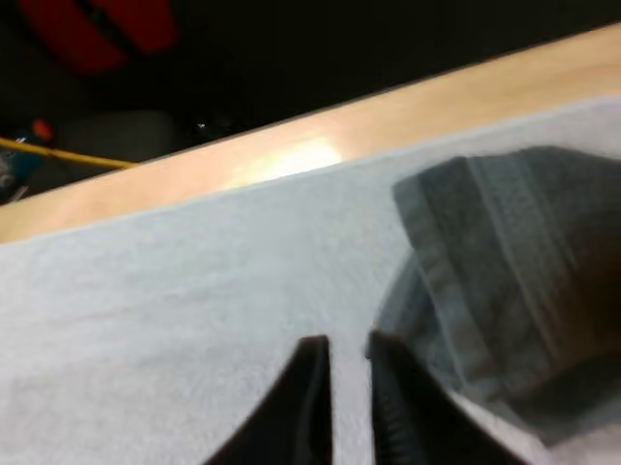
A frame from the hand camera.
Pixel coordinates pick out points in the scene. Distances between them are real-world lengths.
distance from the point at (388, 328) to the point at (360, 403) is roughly 4.2 centimeters
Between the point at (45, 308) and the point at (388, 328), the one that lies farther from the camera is the point at (45, 308).
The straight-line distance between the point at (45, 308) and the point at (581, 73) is 41.0 centimeters.
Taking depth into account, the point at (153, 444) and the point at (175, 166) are 20.9 centimeters apart.
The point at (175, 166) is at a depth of 46.4 centimeters.
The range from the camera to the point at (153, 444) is 36.8 centimeters.
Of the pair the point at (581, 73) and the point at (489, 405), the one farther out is the point at (581, 73).
